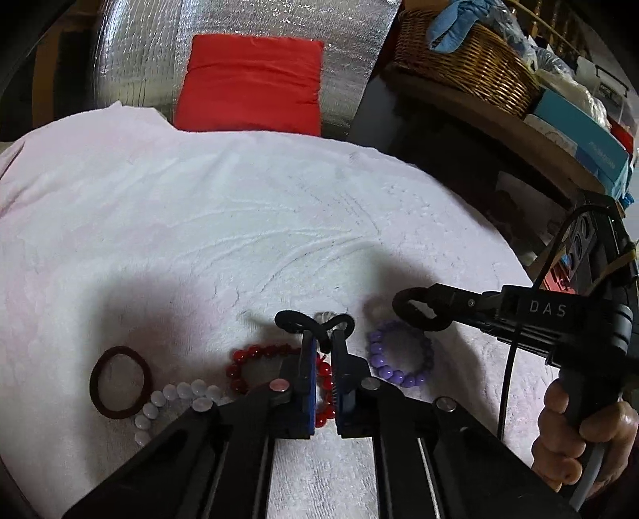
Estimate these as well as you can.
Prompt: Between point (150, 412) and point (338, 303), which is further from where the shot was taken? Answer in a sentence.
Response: As for point (338, 303) and point (150, 412), the farther away is point (338, 303).

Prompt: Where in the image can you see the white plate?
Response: There isn't a white plate in this view.

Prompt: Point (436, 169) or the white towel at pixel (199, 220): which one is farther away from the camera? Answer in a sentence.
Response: Between the white towel at pixel (199, 220) and point (436, 169), the one that lies farther from the camera is point (436, 169).

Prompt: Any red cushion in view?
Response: yes

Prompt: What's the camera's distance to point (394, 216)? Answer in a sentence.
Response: The depth at point (394, 216) is 30.7 cm.

